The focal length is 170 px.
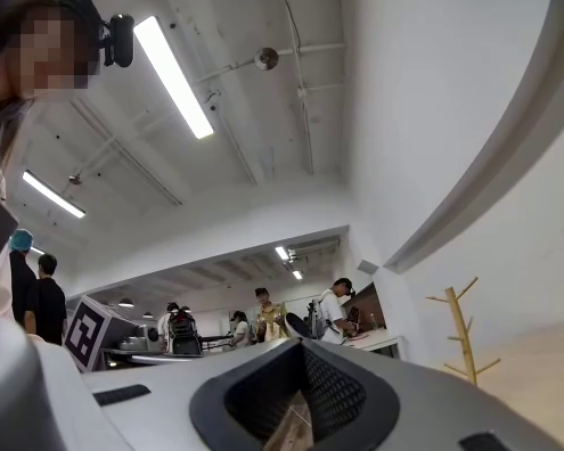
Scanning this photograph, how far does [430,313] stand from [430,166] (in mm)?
1190

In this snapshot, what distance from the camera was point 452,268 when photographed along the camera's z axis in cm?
78.1

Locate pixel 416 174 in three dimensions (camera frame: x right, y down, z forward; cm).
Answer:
(80.8, -33.7, 86.9)

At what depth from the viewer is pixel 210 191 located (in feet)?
10.096

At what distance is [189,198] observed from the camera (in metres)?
3.130

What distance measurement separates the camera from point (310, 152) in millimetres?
2294

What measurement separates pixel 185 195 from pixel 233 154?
1278 mm

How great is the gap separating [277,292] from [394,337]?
457.6 centimetres

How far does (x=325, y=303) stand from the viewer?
178.5 cm

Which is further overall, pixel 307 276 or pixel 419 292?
pixel 307 276

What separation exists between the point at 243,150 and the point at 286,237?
1.365 m

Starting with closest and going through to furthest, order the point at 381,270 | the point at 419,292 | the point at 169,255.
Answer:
the point at 419,292
the point at 381,270
the point at 169,255

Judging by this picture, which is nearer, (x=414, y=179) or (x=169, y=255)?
(x=414, y=179)

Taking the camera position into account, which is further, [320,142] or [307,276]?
[307,276]

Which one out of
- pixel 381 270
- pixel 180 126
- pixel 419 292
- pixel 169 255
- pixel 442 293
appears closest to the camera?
pixel 442 293

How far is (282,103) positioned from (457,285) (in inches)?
95.07

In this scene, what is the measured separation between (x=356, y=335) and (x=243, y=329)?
2.403m

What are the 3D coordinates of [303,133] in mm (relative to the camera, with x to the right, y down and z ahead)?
(269, -1235, 2198)

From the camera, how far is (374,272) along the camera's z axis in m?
1.881

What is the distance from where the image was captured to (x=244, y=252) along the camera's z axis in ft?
7.934

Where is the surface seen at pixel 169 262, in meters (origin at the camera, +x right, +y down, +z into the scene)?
(-1.862, 0.557, 2.551)

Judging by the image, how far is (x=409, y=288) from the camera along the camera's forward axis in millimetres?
1369

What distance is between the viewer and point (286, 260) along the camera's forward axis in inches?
186.51
